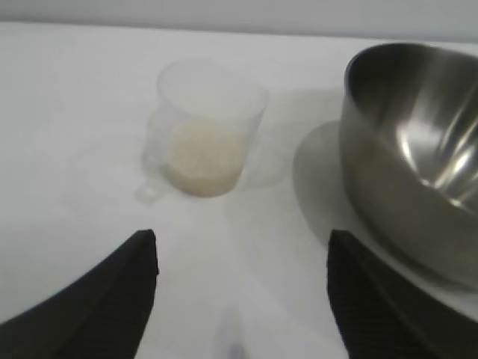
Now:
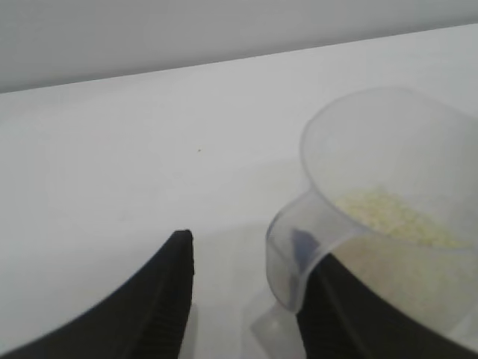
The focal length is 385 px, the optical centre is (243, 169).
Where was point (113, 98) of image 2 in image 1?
[30, 38]
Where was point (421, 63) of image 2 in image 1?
[266, 57]
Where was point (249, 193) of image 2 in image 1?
[137, 117]
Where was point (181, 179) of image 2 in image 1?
[89, 103]
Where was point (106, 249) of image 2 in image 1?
[32, 137]
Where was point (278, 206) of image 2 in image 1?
[157, 127]
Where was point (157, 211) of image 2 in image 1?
[71, 120]
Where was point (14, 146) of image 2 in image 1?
out of view
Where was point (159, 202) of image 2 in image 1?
[72, 114]
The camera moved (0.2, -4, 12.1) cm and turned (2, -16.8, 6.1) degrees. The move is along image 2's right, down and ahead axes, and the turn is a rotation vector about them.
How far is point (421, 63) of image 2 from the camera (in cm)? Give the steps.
Same point in image 1: (266, 57)
Lens distortion: small
Without the rotation = (266, 57) rotated by (-2, 16.8, -6.1) degrees = (371, 57)
Shift in x = 371 - 421 = -50 px
Pixels from centre = 371 - 243 = 128 px
Depth = (focal length · move right - pixels from centre · move ahead) / shift = (385 · 0.2 - 128 · 12.1) / (-50) = (77 - 1548.8) / (-50) = -1471.8 / (-50) = 29.4 cm
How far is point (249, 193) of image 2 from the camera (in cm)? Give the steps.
Same point in image 1: (137, 117)
Lens distortion: small
Without the rotation = (137, 117) rotated by (-2, 16.8, -6.1) degrees = (248, 138)
Shift in y = 138 - 193 = -55 px
Pixels from centre = 138 - 169 = -31 px
Depth = (focal length · move down - pixels from centre · move ahead) / shift = (385 · (-4) - (-31) · 12.1) / (-55) = (-1540 - (-375.1)) / (-55) = -1164.9 / (-55) = 21.2 cm
